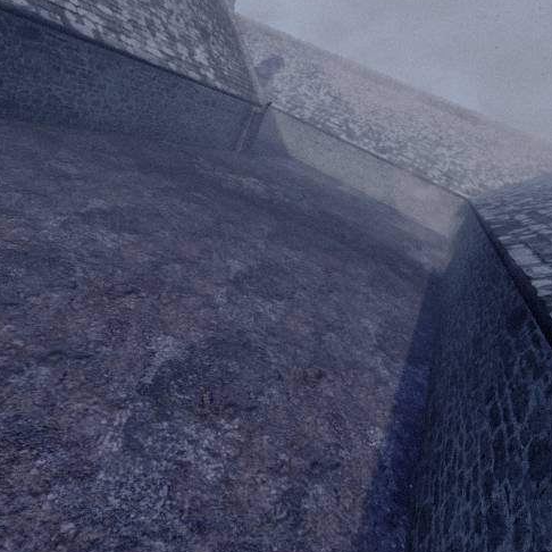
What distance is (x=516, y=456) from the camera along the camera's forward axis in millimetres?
2812

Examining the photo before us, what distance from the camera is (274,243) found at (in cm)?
1039

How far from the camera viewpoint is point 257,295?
293 inches

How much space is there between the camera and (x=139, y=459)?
3.80 metres

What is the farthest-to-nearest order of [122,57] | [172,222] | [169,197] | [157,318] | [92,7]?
1. [122,57]
2. [92,7]
3. [169,197]
4. [172,222]
5. [157,318]

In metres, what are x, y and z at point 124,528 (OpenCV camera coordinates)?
(-1.25, 2.10, 3.26)

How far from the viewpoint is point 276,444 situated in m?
4.52

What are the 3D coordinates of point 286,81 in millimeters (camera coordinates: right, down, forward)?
(993, -16745, 30394)

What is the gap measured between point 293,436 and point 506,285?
396 centimetres

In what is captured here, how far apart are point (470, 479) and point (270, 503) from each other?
198 cm

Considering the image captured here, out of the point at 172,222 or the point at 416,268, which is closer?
the point at 172,222

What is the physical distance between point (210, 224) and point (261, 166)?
37.1 feet

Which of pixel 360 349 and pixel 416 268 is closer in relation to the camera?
pixel 360 349

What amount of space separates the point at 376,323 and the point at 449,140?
24.6m

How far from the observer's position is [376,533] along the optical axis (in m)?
3.99

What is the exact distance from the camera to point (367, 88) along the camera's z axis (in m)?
30.1

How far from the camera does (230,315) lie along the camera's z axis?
21.4 feet

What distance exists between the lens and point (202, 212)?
1032 cm

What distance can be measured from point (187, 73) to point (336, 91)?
18.7 m

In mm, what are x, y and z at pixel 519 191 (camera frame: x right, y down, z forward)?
(12204, -4245, 17067)

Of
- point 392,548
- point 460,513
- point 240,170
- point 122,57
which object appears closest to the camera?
point 460,513

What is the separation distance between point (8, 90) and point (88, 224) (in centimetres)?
632

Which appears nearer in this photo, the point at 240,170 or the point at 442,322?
the point at 442,322
